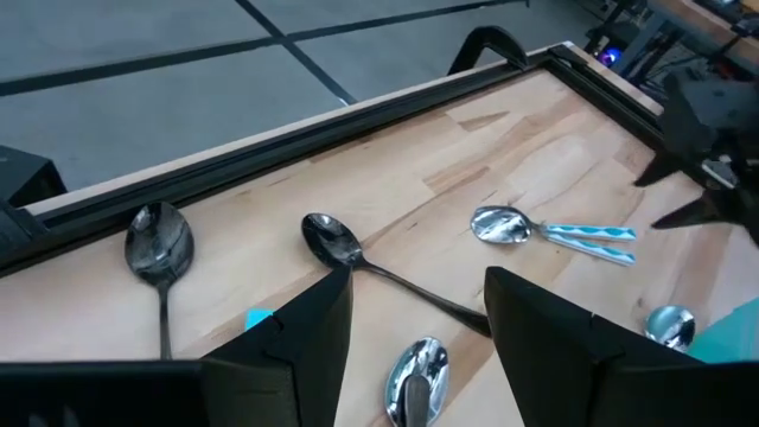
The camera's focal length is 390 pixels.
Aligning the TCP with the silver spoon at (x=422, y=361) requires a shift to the right.
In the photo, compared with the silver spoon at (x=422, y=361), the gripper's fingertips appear higher.
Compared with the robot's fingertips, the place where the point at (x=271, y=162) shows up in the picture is higher.
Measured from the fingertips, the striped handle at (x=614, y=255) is 36.9 cm away.
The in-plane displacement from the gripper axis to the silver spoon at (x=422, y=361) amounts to 1.5 cm to the right and 11.5 cm down.
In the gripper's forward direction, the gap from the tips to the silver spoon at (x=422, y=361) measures 10.3 cm.
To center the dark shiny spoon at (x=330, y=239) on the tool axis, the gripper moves 4.9 cm to the left and 5.5 cm down.
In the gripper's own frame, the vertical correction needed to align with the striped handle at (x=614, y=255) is 11.7 cm down.
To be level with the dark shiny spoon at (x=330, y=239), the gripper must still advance 16.2 cm.
